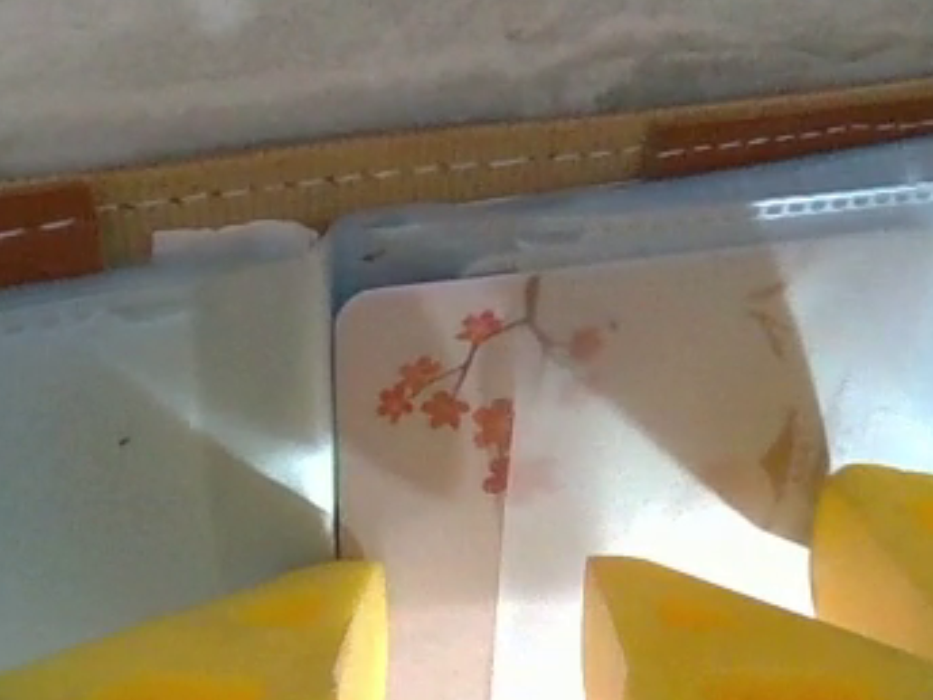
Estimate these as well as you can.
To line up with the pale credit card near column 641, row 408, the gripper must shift right.
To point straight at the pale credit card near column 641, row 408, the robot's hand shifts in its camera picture up.
